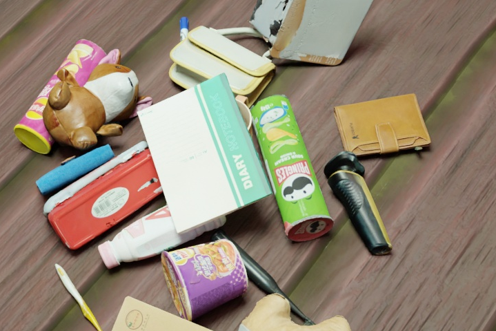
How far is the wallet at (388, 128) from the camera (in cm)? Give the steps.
Edges: (339, 135), (424, 120)
Physical span across the view ≈ 13.8 cm
Span in the image = √((424 - 339)² + (135 - 120)²) = 86 px
Focal length ≈ 630 px
Distance = focal length · physical span / span in the image = 630 · 13.8 / 86 = 101.1 cm
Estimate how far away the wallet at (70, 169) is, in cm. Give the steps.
Edges: (38, 189), (111, 148)
Physical span across the view ≈ 13.8 cm
Span in the image = √((111 - 38)² + (189 - 148)²) = 84 px
Distance = focal length · physical span / span in the image = 630 · 13.8 / 84 = 103.5 cm
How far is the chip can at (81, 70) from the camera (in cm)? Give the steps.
Edges: (89, 40), (27, 148)
Physical span across the view ≈ 21.9 cm
Span in the image = √((89 - 27)² + (148 - 40)²) = 125 px
Distance = focal length · physical span / span in the image = 630 · 21.9 / 125 = 110.4 cm
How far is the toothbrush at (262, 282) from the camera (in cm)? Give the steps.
Edges: (213, 233), (310, 324)
Physical span across the view ≈ 19.6 cm
Span in the image = √((310 - 213)² + (324 - 233)²) = 133 px
Distance = focal length · physical span / span in the image = 630 · 19.6 / 133 = 92.8 cm
